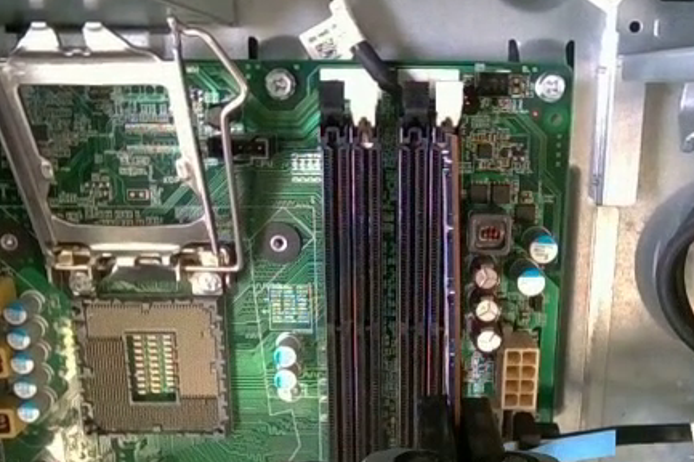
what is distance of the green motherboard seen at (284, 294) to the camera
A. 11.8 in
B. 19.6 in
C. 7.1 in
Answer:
C.
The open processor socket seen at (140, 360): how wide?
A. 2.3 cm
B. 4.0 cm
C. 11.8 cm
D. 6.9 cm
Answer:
B.
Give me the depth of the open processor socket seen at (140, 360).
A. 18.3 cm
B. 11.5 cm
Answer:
A.
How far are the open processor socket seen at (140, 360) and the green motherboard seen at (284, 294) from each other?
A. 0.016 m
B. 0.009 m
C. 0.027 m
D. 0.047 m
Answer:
D.
